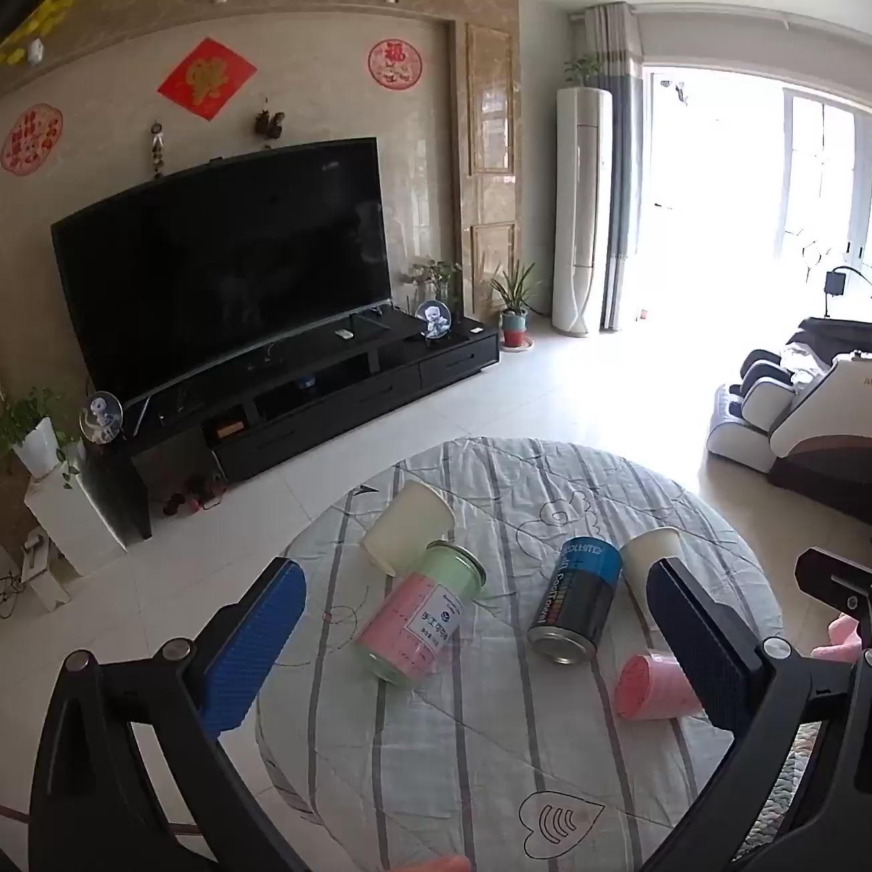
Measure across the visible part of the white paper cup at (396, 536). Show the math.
True size ≈ 10.0 cm
Opposite edges: (372, 561), (439, 494)
Apparent size = √((439 − 372)² + (561 − 494)²) = 95 px
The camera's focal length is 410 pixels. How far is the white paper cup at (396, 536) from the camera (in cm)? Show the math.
Distance = focal length × true size / apparent size = 410 × 10.0 / 95 = 43.2 cm
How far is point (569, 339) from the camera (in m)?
2.714
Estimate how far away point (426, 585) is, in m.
0.347
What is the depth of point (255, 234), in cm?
136.1
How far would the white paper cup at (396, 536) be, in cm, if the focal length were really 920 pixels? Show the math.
Distance = focal length × true size / apparent size = 920 × 10.0 / 95 = 96.8 cm
